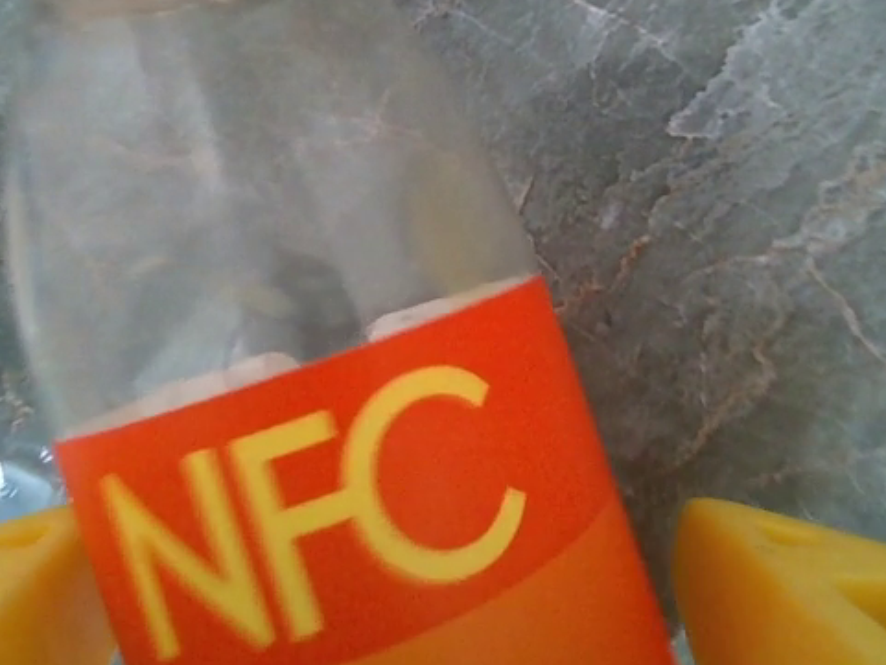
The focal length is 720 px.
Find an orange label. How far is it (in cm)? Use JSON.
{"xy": [384, 525], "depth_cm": 6.6}
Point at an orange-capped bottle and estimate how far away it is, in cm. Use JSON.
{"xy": [330, 457], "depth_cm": 6.5}
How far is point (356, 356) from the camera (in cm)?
6.8
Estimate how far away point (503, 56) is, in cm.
10.2
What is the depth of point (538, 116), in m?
0.10
